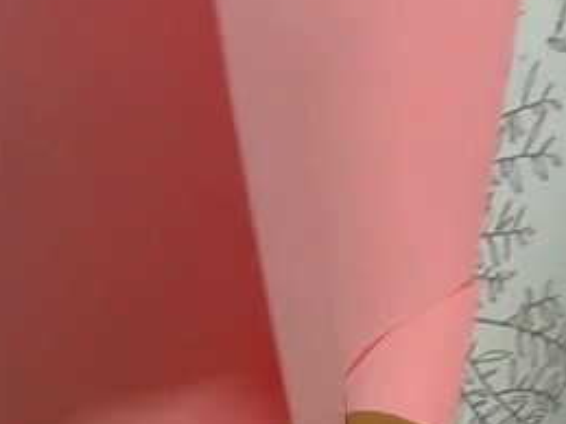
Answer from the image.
Prompt: please estimate depth for the paper plane at (x=77, y=55)
Response: Approximately 3.3 inches.

Prompt: distance from camera to the spot at (x=258, y=99)?
Response: Approximately 3.8 inches.

Prompt: Please report the distance between the lens and the spot at (x=250, y=29).
Response: Approximately 3.7 inches.

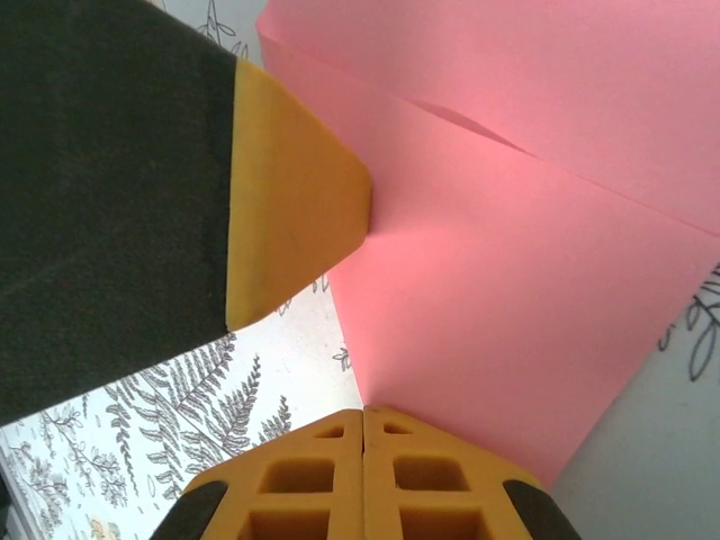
Prompt: please estimate depth for the spot at (x=374, y=167)
Response: Approximately 3.5 inches.

Prompt: distance from camera to the sheet at (x=507, y=259)?
Response: Approximately 3.0 inches.

Prompt: Please report the distance between the lens and the spot at (x=392, y=88).
Response: Approximately 3.4 inches.

